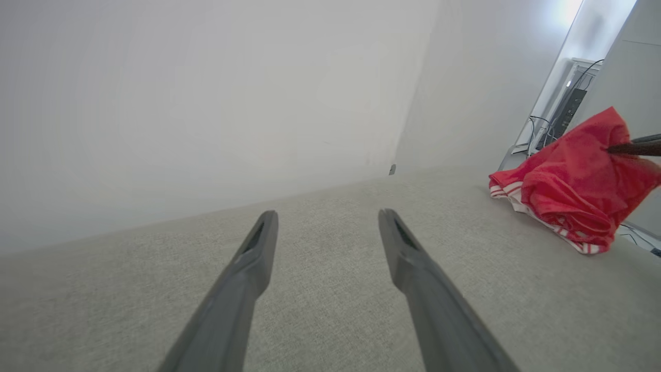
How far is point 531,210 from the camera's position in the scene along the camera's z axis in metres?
0.371

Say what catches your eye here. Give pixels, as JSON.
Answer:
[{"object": "garment", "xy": [572, 191]}]
